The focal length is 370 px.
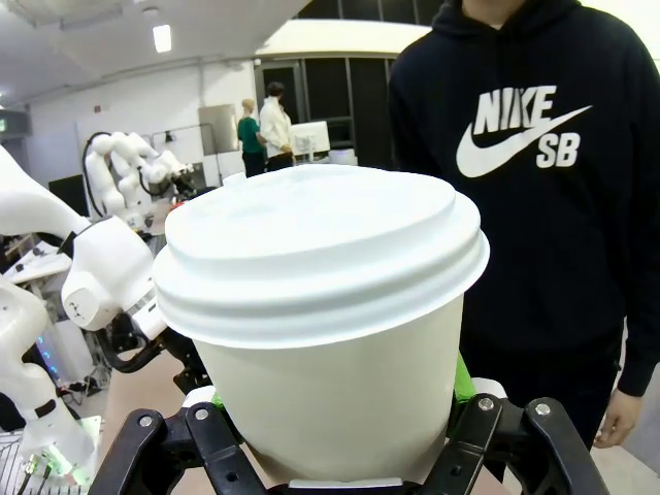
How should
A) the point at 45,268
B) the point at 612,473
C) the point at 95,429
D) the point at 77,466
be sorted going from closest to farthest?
the point at 77,466
the point at 95,429
the point at 612,473
the point at 45,268

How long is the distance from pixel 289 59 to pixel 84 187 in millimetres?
4625

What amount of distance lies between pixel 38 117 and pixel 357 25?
5742mm

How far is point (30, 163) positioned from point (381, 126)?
6.231 metres

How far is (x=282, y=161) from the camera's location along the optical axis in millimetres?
4382

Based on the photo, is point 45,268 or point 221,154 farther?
point 221,154

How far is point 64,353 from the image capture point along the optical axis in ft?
6.076

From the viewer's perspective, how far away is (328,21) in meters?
5.604

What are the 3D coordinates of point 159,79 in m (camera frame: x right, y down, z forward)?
(-2.803, -2.886, 5.277)

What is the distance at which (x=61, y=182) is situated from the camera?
242.7 cm

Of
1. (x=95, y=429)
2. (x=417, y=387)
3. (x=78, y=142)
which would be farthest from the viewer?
(x=78, y=142)

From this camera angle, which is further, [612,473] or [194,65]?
[194,65]

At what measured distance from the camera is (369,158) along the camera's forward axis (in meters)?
6.577

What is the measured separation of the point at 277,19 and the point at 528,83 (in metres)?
4.361

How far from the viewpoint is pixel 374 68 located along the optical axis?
6197 millimetres

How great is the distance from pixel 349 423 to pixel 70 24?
138.34 inches

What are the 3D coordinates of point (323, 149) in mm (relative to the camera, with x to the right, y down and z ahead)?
(-96, -1498, 5154)

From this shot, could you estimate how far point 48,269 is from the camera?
1762mm

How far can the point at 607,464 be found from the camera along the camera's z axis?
113.0 cm

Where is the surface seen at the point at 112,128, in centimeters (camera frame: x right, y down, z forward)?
(-355.9, -208.7, 521.5)

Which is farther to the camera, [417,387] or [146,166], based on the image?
[146,166]

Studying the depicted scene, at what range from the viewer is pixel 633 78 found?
0.272 m

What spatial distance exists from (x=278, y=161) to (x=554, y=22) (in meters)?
4.227
